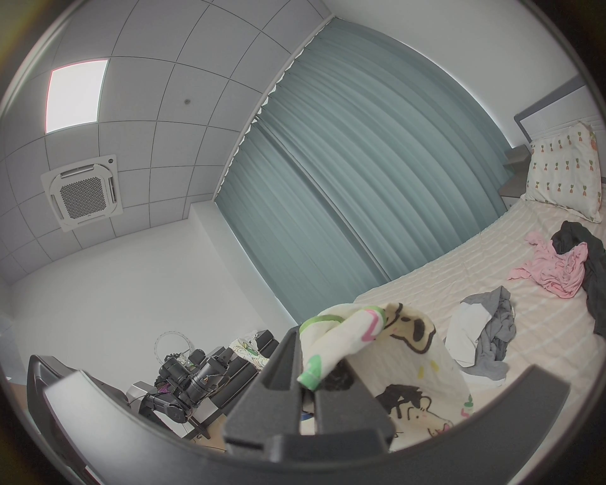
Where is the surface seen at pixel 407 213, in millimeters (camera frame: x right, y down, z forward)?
(916, -251, 1268)

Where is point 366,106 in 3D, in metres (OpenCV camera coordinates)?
(0.582, -1.233, 1.156)

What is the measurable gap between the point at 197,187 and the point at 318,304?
2571mm

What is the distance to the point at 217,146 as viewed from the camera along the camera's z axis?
1.91 m

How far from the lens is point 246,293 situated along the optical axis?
7.509 feet

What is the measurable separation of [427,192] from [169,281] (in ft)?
10.67

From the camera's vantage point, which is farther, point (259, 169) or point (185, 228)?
point (185, 228)

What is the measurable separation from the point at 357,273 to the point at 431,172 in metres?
1.19

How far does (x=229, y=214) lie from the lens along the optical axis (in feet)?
8.72

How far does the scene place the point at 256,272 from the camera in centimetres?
256.8

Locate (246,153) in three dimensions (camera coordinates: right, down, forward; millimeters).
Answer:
(-792, -1263, 2077)

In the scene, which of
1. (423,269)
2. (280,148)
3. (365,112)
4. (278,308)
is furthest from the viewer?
(278,308)

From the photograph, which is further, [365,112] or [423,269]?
[365,112]

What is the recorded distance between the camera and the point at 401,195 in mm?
1255

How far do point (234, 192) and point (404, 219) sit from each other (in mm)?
2381

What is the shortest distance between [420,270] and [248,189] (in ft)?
7.42

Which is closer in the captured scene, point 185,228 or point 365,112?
point 365,112

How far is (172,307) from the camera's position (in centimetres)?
179.2

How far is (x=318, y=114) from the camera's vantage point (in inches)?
55.53

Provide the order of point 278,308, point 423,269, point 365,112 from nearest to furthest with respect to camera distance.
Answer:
point 423,269 < point 365,112 < point 278,308

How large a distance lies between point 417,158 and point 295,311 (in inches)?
94.80

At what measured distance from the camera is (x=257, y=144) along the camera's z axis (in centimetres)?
193.7

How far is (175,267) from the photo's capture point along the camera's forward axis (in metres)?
2.10
